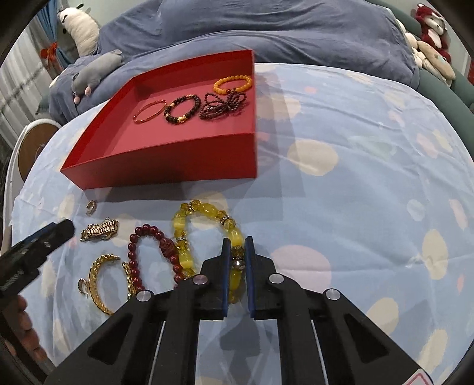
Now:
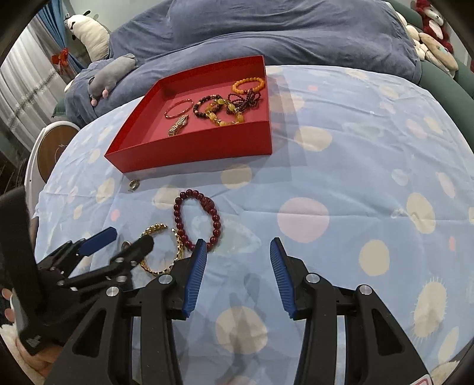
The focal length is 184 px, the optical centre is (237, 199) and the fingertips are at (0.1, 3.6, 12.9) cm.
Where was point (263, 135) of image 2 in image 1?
[245, 154]
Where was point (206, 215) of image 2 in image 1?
[166, 263]
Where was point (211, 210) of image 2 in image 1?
[172, 258]
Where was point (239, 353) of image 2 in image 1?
out of view
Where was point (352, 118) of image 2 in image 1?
[359, 130]
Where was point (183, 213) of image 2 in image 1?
[139, 255]
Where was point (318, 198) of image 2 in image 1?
[318, 247]
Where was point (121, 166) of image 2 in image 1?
[80, 182]
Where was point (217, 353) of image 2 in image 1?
out of view
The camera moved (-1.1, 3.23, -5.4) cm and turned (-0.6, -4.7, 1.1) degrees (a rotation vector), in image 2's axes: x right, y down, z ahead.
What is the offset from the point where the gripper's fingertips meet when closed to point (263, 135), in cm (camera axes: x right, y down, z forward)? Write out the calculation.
In image 1: (245, 154)
Lens distortion: too large to triangulate
Estimated depth ≈ 18.1 cm
Right of the camera ≈ 2.6 cm
Down from the camera ≈ -6.6 cm
From the fingertips = (right, down, depth) - fingertips = (2.6, -6.6, 18.1) - (0.1, 3.6, 12.9) = (2.5, -10.2, 5.2) cm
Between the fingers? no
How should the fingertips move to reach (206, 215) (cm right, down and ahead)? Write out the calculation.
In image 1: (166, 263)
Lens distortion: too large to triangulate
Estimated depth ≈ 18.7 cm
Right of the camera ≈ -3.3 cm
Down from the camera ≈ 1.7 cm
From the fingertips = (right, down, depth) - fingertips = (-3.3, 1.7, 18.7) - (0.1, 3.6, 12.9) = (-3.4, -1.9, 5.8) cm
Between the fingers? no
